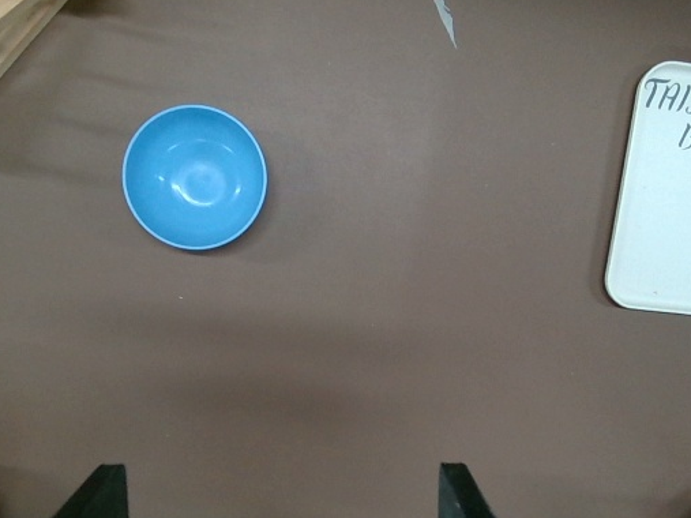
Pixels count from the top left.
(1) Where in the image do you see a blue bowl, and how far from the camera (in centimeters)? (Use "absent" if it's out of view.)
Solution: [194, 177], 52.7 cm
